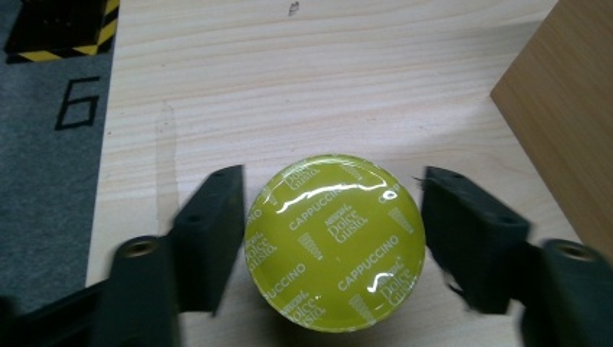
### will need to grip the yellow-green foil lid at column 334, row 242, how wide is it
A. 73 mm
B. 30 mm
C. 47 mm
C.

### Distance of the yellow-green foil lid at column 334, row 242 from the lens?
A. 21 mm
B. 81 mm
C. 42 mm
B.

